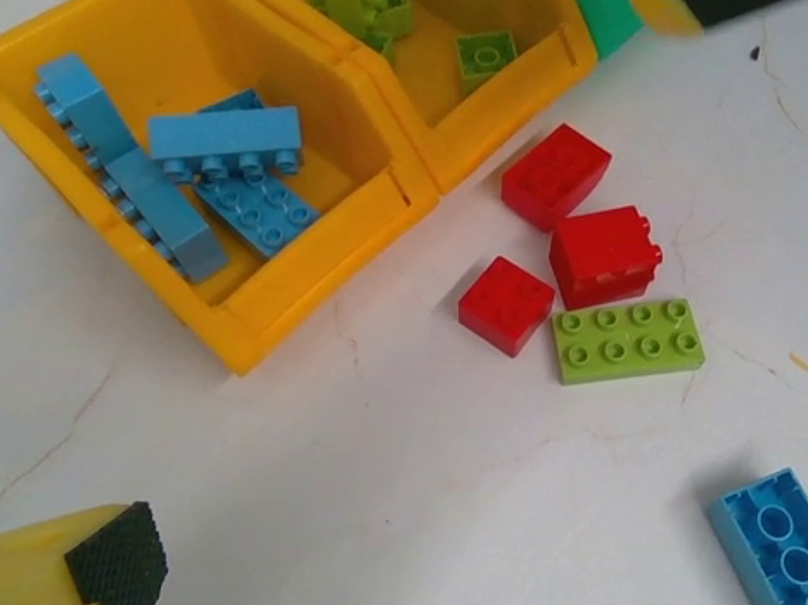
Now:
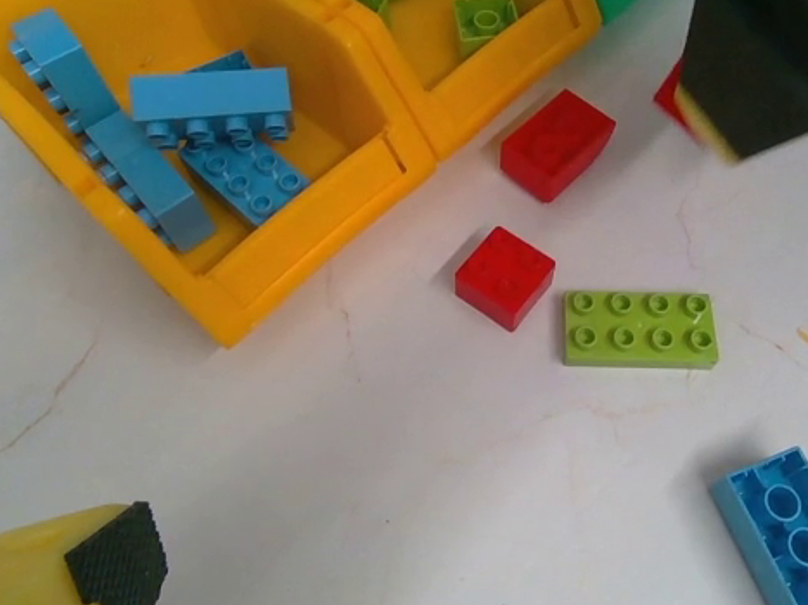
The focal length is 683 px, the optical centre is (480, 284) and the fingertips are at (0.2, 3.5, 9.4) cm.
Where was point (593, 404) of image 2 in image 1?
[591, 427]
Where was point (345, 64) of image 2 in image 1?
[352, 103]
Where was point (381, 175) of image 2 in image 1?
[387, 208]
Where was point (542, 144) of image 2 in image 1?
[541, 176]
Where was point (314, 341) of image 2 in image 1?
[323, 368]
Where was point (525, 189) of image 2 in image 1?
[524, 219]
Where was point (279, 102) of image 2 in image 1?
[289, 139]
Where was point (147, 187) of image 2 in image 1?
[163, 221]
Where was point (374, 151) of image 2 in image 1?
[380, 185]
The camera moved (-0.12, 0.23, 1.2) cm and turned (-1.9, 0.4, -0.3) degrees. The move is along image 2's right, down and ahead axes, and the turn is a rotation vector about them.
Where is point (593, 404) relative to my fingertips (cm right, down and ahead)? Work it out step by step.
Match in image 1: (591, 427)
Lens distortion: small
With the camera's turn undone = (591, 427) rotated by (1.9, -0.4, 0.3) degrees = (585, 404)
Shift in x = 585 - 593 = -8 px, too small to triangulate
Depth: about 28.2 cm
Right of the camera = (x - centre x) * depth / focal length = (593 - 480) * 28.2 / 683 = 4.7 cm
Down from the camera = (y - centre y) * depth / focal length = (404 - 284) * 28.2 / 683 = 5.0 cm
From the fingertips = (right, down, depth) - fingertips = (4.7, 5.0, 28.2) - (0.2, 3.5, 9.4) = (4.5, 1.5, 18.8) cm
Between the fingers? no
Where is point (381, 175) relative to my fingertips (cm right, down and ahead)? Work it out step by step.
Match in image 1: (387, 208)
Lens distortion: small
With the camera's turn undone = (387, 208) rotated by (1.9, -0.4, 0.3) degrees = (382, 184)
Shift in y = 184 - 175 = 9 px, too small to triangulate
Depth: about 28.9 cm
Right of the camera = (x - centre x) * depth / focal length = (381 - 480) * 28.9 / 683 = -4.2 cm
Down from the camera = (y - centre y) * depth / focal length = (175 - 284) * 28.9 / 683 = -4.6 cm
From the fingertips = (right, down, depth) - fingertips = (-4.2, -4.6, 28.9) - (0.2, 3.5, 9.4) = (-4.4, -8.1, 19.5) cm
Between the fingers? no
